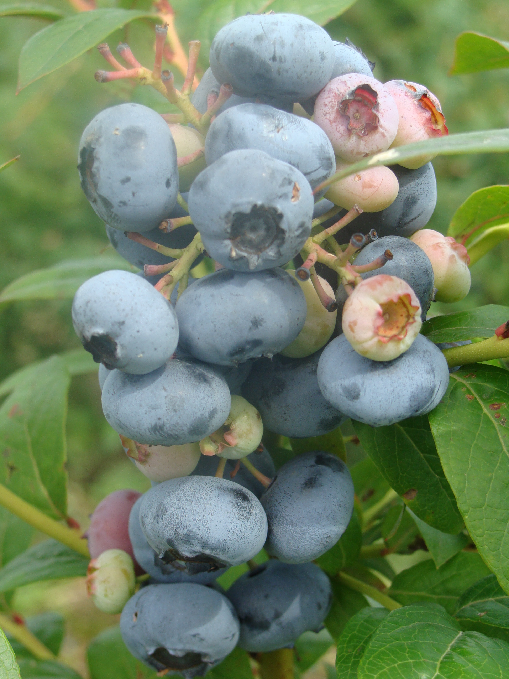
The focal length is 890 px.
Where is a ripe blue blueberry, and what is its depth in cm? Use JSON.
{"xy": [383, 382], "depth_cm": 10.0}
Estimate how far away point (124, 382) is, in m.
0.100
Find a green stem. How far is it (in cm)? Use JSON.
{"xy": [368, 591], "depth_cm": 13.5}
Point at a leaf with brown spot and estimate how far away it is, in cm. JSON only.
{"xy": [413, 469], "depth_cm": 11.6}
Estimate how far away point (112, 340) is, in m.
0.095
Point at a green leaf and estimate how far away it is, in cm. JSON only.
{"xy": [70, 40], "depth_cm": 12.3}
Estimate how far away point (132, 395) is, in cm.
9.9
